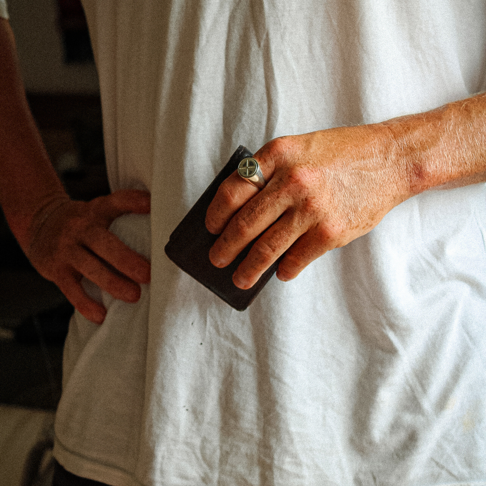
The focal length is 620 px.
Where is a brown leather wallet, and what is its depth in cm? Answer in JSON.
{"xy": [201, 241], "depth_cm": 48.8}
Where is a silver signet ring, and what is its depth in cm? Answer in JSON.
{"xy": [251, 172], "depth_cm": 44.8}
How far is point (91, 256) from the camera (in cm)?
61.3
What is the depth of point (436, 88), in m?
0.520
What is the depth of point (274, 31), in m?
0.493
